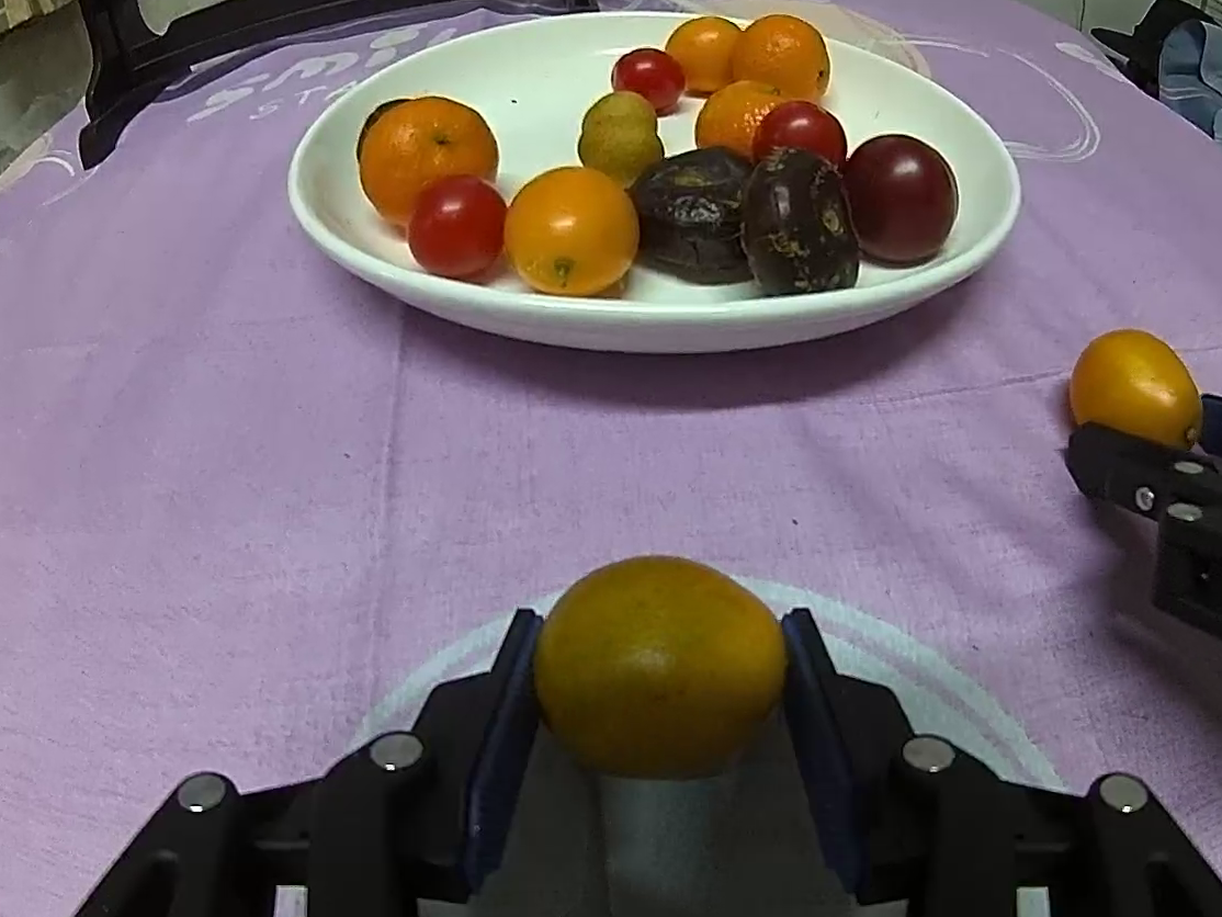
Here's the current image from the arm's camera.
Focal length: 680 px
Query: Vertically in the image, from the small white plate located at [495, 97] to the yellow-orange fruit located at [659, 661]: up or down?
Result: down
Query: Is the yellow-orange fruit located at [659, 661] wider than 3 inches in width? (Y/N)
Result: N
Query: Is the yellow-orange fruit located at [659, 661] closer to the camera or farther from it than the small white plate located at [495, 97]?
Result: closer
